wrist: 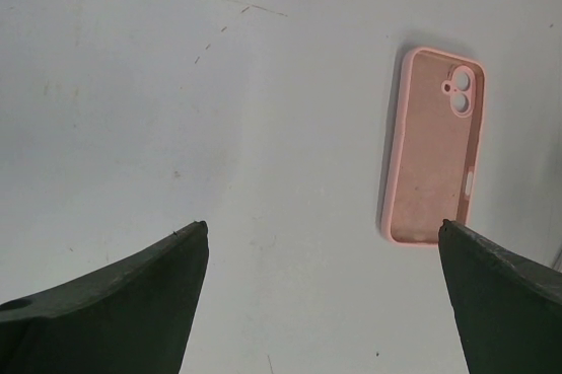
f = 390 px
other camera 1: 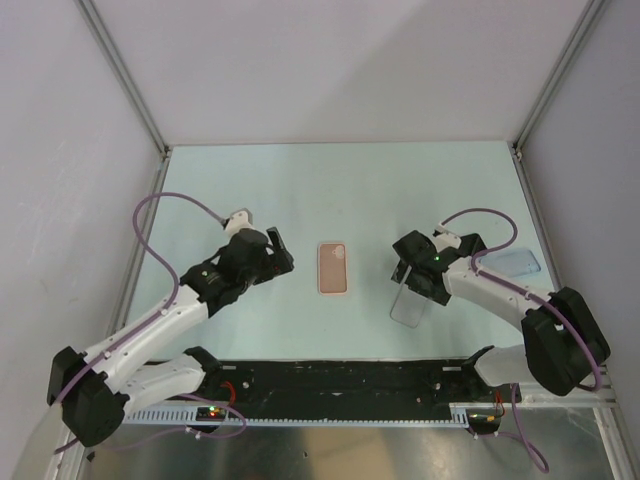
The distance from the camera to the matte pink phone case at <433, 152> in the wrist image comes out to 0.313m.
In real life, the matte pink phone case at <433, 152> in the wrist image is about 0.152m long.
